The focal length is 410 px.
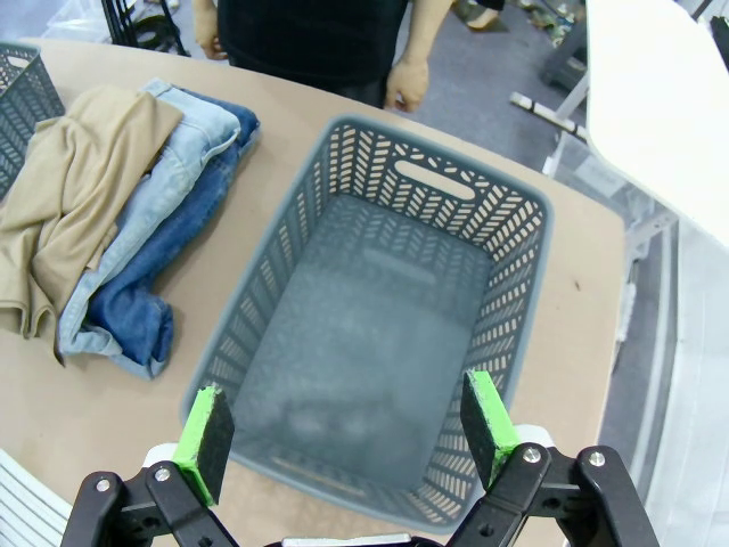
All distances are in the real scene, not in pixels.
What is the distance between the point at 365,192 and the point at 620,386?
1401 millimetres

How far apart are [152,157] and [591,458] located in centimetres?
39.0

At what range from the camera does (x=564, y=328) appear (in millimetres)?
449

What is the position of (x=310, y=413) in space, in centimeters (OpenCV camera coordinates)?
(-5.2, 12.4, 38.6)

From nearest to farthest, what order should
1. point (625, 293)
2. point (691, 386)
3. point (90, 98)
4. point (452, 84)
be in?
point (90, 98), point (691, 386), point (625, 293), point (452, 84)

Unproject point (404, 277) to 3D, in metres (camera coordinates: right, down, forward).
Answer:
(0.043, -0.007, 0.441)

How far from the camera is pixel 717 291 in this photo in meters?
1.213

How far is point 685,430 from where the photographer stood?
111.9 cm

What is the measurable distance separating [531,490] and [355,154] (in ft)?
1.212

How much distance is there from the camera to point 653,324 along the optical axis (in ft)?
4.729

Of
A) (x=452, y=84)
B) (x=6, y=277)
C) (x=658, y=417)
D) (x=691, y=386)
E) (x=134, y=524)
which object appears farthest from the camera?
(x=452, y=84)

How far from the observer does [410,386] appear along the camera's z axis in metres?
0.405

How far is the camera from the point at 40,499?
1.023 ft

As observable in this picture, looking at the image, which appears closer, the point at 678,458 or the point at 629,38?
the point at 629,38

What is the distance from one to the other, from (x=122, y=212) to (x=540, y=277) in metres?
0.370

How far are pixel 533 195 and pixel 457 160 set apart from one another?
0.255ft

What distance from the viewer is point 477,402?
113 millimetres

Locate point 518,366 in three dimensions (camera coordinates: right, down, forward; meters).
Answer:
(0.117, 0.062, 0.297)

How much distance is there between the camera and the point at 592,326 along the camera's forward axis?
1.492 feet

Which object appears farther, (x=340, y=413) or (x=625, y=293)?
(x=625, y=293)

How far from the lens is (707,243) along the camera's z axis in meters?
1.350

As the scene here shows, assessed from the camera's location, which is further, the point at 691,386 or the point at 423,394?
the point at 691,386

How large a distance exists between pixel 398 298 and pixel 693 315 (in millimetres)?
1587
